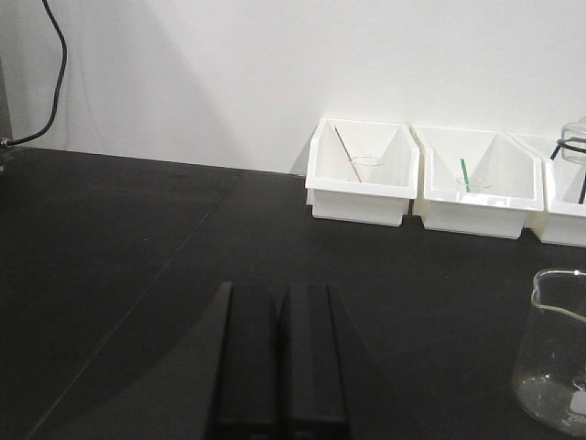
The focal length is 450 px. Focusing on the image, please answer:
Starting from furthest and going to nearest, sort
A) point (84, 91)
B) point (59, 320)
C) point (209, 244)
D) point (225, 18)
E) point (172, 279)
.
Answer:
point (84, 91) → point (225, 18) → point (209, 244) → point (172, 279) → point (59, 320)

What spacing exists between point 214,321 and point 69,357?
1.101ft

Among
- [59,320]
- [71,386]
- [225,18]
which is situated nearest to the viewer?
[71,386]

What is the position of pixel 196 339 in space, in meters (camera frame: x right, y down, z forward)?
(-0.017, 0.027, 0.088)

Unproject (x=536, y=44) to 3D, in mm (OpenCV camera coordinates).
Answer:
(413, -254, 744)

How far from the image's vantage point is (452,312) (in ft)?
1.521

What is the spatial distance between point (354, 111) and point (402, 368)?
52.6 centimetres

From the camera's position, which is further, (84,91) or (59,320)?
(84,91)

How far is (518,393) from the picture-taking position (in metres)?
0.352

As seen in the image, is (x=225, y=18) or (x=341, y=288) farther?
(x=225, y=18)

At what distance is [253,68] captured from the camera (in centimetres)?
80.4

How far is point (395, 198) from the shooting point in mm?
626

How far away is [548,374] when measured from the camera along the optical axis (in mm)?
327

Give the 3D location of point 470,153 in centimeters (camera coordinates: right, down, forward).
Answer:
(33.1, -8.2, 80.5)

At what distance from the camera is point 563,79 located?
75.9 centimetres

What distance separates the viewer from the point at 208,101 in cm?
83.1

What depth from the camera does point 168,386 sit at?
72 millimetres

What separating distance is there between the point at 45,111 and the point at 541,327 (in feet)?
2.876

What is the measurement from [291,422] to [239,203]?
64.0 cm

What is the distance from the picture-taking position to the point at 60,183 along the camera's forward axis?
0.733m

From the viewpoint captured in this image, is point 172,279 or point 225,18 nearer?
point 172,279

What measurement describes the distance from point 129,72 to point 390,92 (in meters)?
0.472

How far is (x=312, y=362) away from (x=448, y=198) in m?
0.581
